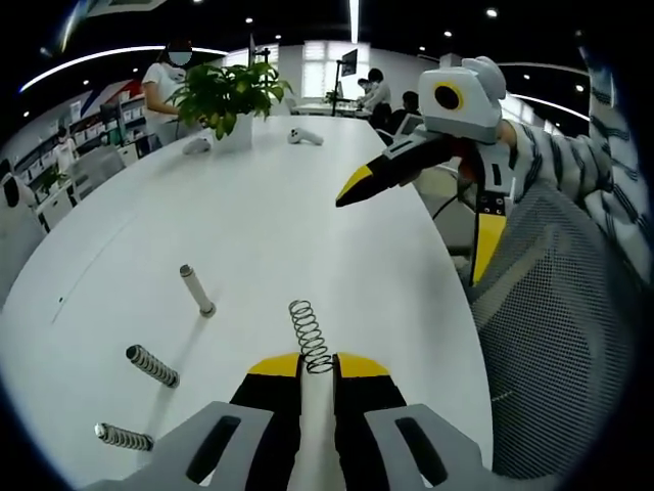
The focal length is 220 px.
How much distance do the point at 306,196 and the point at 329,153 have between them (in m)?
0.30

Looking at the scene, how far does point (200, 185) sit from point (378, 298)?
1.405 ft

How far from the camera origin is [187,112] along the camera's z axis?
46.9cm

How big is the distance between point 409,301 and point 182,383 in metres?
0.23

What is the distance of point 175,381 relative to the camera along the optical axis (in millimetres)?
124

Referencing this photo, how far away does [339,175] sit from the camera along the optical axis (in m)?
0.45

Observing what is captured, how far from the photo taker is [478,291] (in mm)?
214

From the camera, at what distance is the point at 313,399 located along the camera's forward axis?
13.3cm

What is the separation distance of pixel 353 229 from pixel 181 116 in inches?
26.72

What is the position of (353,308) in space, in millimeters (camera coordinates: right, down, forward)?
(30, 51, 197)

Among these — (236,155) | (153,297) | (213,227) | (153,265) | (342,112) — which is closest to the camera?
(153,297)

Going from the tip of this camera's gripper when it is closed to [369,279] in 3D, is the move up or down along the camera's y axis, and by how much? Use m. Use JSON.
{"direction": "up", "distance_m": 0.031}

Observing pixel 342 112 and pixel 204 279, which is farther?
pixel 342 112

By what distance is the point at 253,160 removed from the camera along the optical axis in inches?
20.96

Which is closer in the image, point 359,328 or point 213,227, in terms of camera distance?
point 359,328

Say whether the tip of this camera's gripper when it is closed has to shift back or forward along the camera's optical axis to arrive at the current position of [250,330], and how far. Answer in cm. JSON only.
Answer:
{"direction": "forward", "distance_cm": 5.9}

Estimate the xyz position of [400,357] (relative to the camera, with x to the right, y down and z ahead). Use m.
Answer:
(0.067, 0.088, 0.159)

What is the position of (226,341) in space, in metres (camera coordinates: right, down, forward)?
(-0.082, 0.076, 0.164)

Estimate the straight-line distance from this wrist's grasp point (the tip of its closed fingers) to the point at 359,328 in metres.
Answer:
0.07

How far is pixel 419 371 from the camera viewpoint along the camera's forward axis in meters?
0.15

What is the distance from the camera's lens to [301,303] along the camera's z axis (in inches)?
7.88

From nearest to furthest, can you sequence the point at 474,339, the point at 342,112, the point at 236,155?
the point at 474,339 < the point at 236,155 < the point at 342,112

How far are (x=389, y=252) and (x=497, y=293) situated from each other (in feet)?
0.49

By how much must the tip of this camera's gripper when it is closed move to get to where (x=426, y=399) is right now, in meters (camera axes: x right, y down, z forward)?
(0.081, 0.057, 0.012)

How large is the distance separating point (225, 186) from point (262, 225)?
0.602 feet

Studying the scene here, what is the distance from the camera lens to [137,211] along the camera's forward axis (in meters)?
0.34

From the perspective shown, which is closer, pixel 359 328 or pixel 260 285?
pixel 359 328
